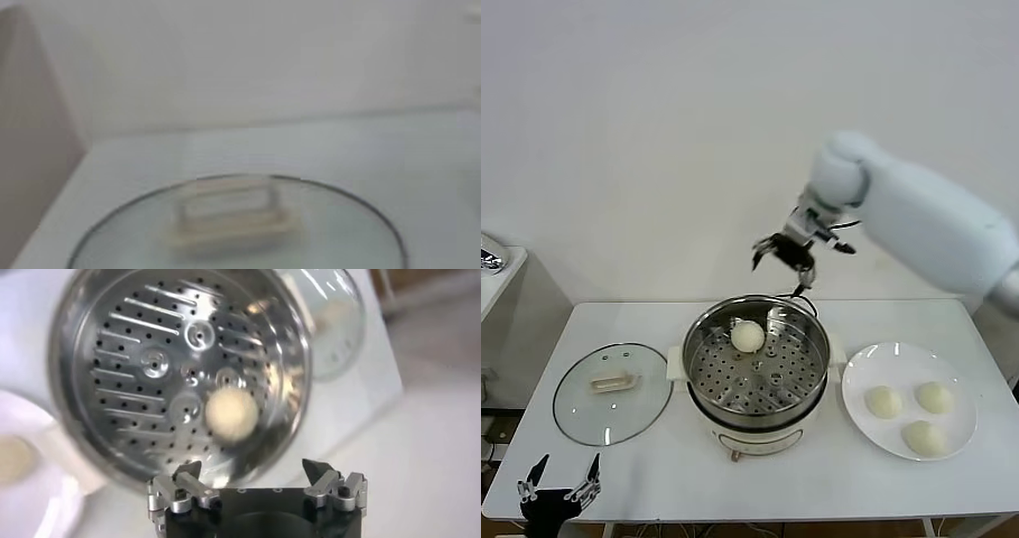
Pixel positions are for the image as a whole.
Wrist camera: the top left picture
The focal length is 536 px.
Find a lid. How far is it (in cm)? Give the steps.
Location: (237, 256)
Endpoints: (69, 261), (407, 261)
Apparent span = 407 - 69 = 338 px
Real span ~ 28.1 cm
Depth = focal length * real span / apparent span = 536 * 28.1 / 338 = 44.6 cm
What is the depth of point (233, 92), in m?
0.708
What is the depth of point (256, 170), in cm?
59.9
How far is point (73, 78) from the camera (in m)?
0.716
